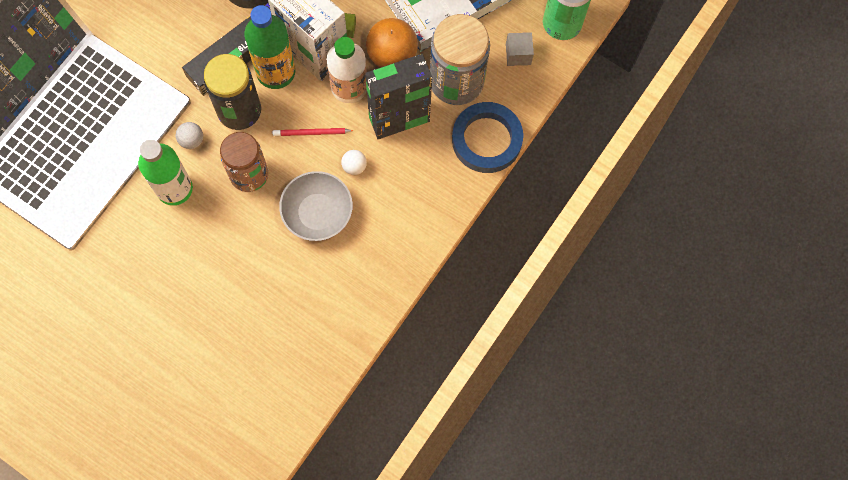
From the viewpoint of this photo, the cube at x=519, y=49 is 1.8 metres away.
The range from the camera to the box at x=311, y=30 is 1.6 metres.
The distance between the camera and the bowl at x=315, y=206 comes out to 1.7 metres.
